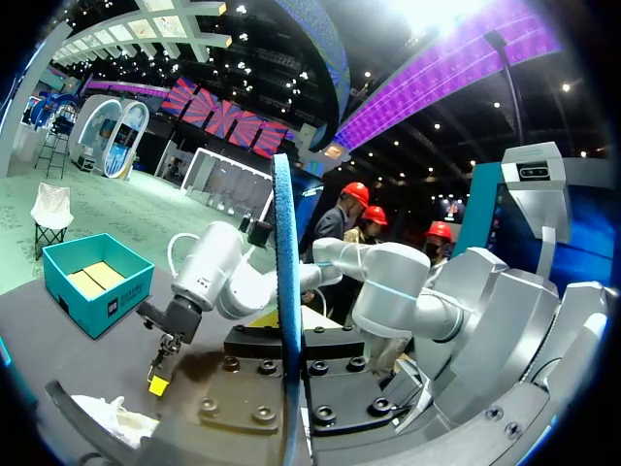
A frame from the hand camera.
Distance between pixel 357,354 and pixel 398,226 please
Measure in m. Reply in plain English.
Best guess: 7.59 meters.
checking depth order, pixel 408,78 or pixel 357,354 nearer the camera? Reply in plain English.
That would be pixel 357,354.
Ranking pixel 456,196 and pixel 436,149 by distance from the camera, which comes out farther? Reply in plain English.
That would be pixel 456,196.
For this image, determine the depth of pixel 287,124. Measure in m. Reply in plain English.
It's 7.06 meters away.
